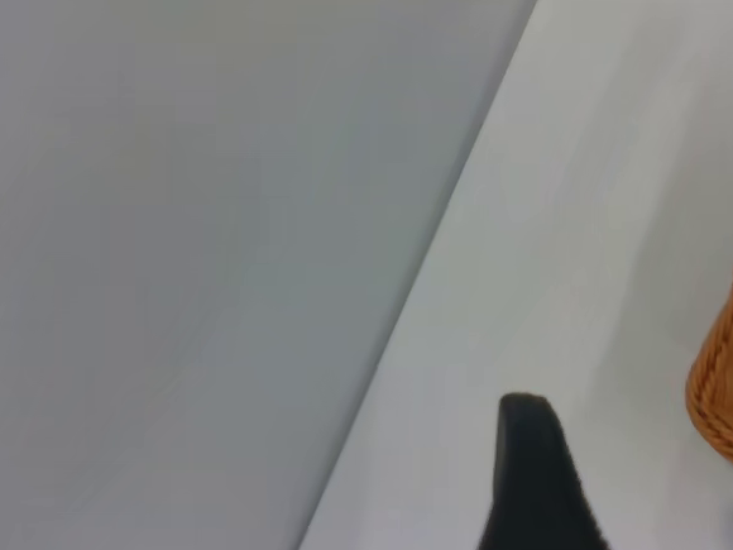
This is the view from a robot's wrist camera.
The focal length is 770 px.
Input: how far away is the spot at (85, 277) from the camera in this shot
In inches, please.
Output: Depth: 22.2 inches.
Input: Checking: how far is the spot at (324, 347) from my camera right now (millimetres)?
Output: I'd say 721 millimetres.
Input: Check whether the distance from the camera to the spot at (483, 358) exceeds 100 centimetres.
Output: no
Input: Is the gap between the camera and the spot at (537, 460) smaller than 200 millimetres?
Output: yes
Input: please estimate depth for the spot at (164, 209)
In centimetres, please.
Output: 58.6 centimetres or so.
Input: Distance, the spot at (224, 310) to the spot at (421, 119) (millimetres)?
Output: It comes to 256 millimetres.
